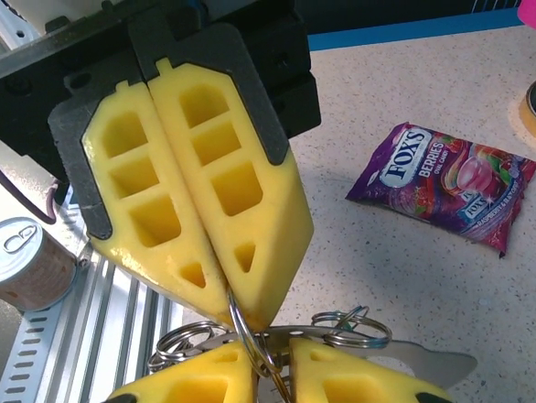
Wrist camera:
gripper to the can: go left or go right? Answer: left
Determine if the purple candy packet is positioned left of the end effector. Answer: no
How far must you still advance to be level with the can in cm? Answer: about 19.7cm
From the fingertips, how far forward (along the gripper axis) is the purple candy packet in cm? Answer: about 27.8cm
